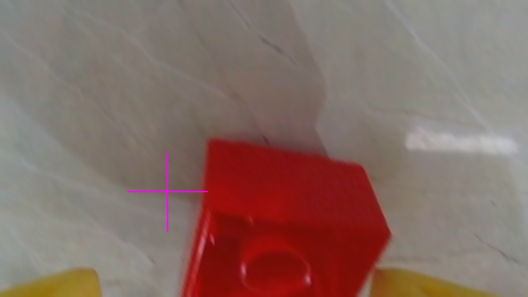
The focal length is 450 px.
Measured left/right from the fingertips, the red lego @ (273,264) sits 6 mm to the right.
